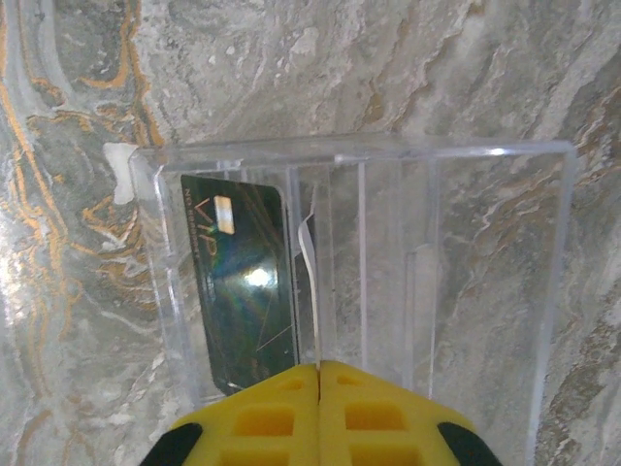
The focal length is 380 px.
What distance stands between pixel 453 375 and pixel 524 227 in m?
0.077

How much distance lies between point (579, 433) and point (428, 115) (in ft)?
0.656

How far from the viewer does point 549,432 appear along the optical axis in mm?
206

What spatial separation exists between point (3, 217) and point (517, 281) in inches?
8.20

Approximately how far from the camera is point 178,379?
15.8 centimetres

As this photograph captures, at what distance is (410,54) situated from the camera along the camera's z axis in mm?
138

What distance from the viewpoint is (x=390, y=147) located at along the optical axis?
5.58 inches

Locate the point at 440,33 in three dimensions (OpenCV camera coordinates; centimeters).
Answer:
(4.7, -7.3, 13.8)

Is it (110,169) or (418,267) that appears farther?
(418,267)

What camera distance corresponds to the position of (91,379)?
152 millimetres

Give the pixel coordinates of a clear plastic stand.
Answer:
(466, 243)

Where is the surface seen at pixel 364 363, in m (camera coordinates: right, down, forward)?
(0.024, 0.059, 0.172)

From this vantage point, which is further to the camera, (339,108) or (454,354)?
(454,354)

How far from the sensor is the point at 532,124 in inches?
6.05

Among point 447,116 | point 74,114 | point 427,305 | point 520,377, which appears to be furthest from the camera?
point 520,377

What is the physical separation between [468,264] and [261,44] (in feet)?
0.402

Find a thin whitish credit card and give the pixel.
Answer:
[309,254]

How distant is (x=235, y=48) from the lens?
128 mm

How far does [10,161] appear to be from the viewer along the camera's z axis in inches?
4.94

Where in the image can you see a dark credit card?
(238, 291)
